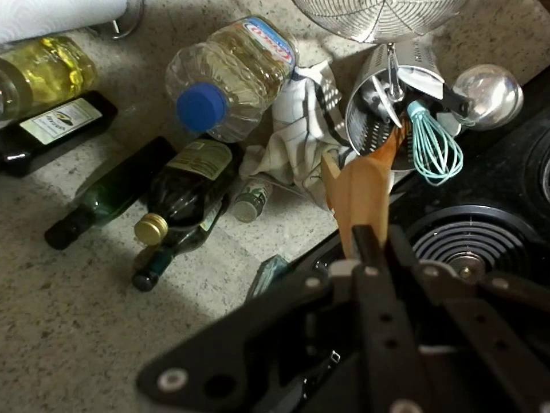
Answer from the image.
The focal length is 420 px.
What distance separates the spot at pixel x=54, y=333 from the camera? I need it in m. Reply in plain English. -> The camera sees the spot at pixel x=54, y=333 at a depth of 0.510 m.
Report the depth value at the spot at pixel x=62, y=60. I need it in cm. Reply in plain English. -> From the lens, the spot at pixel x=62, y=60 is about 66.8 cm away.
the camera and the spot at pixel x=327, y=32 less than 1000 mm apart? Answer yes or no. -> Yes.
